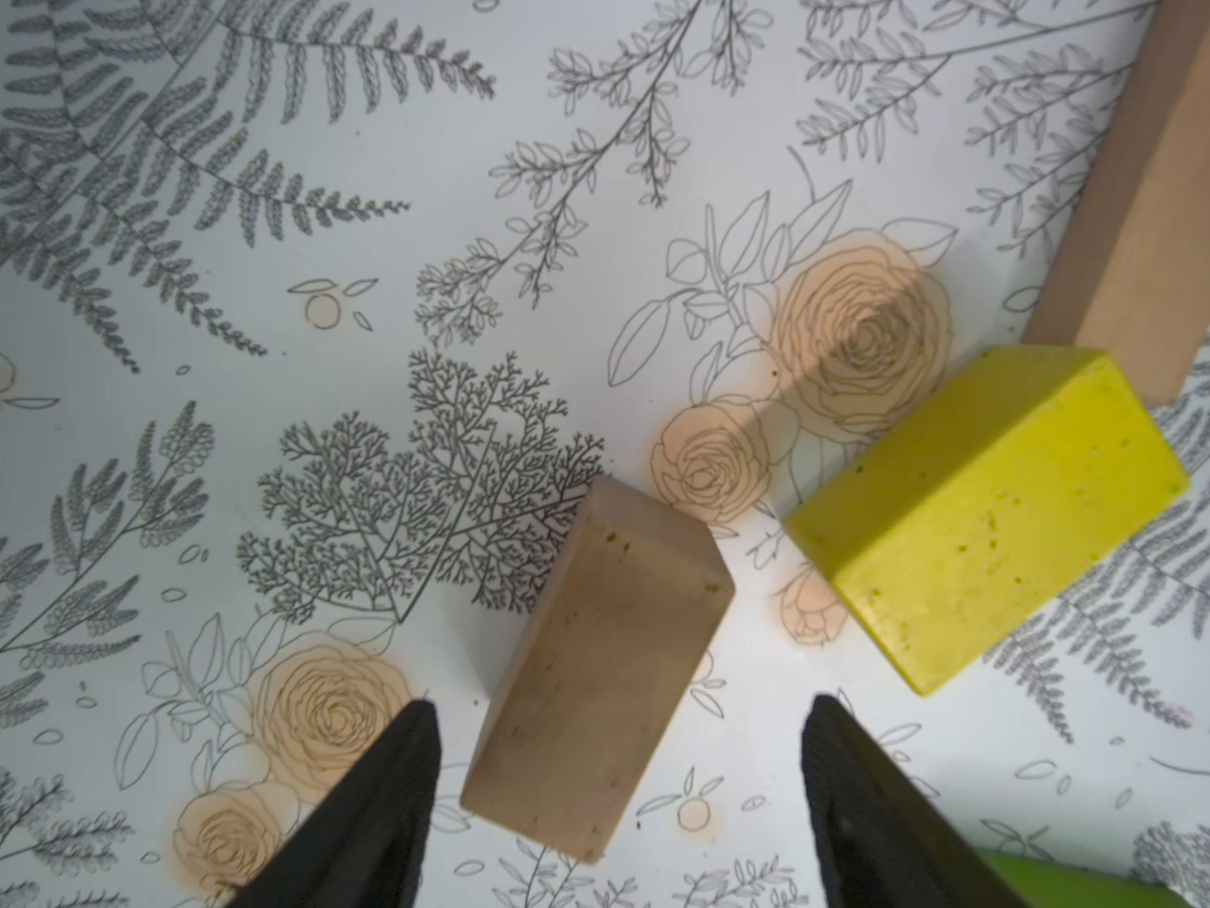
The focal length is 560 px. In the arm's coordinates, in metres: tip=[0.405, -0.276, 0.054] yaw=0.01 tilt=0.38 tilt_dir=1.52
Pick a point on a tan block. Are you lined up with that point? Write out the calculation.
Tan block: at (597, 670)
Where the gripper would land: (612, 695)
Gap right in the image ≈ -0.003 m
Gap up in the image ≈ 0.004 m
Image right, in the arm's axes = (cos(yaw), sin(yaw)) = (cos(0.01), sin(0.01)) = (1.000, 0.010)
Image up, in the arm's axes = (-sin(yaw), cos(yaw)) = (-0.010, 1.000)
Move = gap right * image right + gap up * image up = -0.003 * (1.000, 0.010) + 0.004 * (-0.010, 1.000) = (-0.003, 0.004) m
New position = tip + move = (0.405, -0.276) + (-0.003, 0.004) = (0.402, -0.272) m
Length of the move = sqrt((-0.003)^2 + 0.004^2) = 0.005 m
Lined up (within 0.02 m)? 0.005 < 0.02, so yes
